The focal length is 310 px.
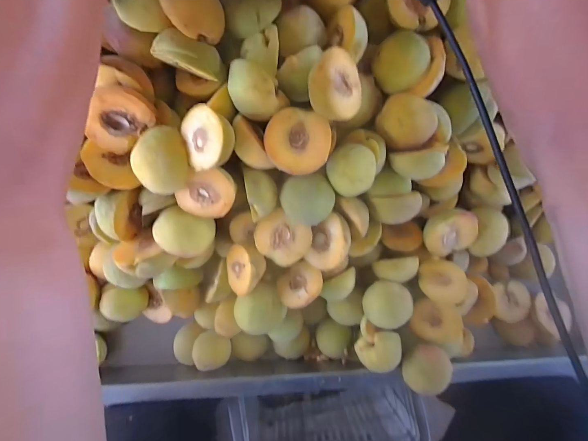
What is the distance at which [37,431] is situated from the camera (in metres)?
0.123

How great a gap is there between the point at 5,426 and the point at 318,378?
335mm

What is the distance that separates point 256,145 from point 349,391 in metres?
0.748

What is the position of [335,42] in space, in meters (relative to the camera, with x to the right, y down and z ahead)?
(0.041, -0.174, 0.298)

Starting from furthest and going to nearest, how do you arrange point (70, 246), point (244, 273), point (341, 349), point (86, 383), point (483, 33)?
point (341, 349), point (244, 273), point (483, 33), point (70, 246), point (86, 383)

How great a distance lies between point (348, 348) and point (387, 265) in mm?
129

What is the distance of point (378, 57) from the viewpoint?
0.994ft

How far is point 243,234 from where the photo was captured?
37.5 centimetres

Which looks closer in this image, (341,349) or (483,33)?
(483,33)

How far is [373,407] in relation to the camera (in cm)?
72.4

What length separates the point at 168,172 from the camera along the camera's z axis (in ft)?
0.948

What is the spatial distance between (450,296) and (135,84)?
1.327 feet

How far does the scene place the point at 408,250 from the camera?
1.277ft

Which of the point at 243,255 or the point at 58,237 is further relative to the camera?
the point at 243,255

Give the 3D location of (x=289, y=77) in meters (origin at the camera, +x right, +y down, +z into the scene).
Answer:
(-0.004, -0.133, 0.285)

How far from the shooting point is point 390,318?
358mm

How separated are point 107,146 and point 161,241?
4.19 inches

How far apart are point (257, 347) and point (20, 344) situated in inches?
12.84

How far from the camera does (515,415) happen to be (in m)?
0.492

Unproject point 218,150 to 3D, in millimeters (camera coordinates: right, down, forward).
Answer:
(-66, -61, 271)

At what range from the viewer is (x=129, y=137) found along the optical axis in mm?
300

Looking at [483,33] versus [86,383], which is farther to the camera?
[483,33]

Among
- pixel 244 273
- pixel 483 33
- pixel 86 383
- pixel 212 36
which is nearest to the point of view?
pixel 86 383
